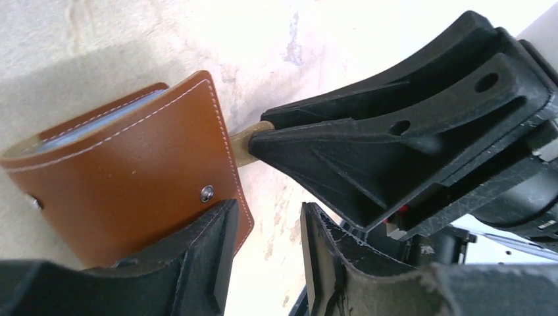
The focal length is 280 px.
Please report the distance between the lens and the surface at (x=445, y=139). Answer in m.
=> 0.11 metres.
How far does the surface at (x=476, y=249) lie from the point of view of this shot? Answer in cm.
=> 36 centimetres.
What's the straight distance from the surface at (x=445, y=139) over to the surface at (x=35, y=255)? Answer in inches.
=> 7 inches.
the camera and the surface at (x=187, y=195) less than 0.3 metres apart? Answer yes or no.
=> Yes.
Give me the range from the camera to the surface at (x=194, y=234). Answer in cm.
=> 9 centimetres.
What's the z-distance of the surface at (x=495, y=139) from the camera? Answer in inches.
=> 4 inches.
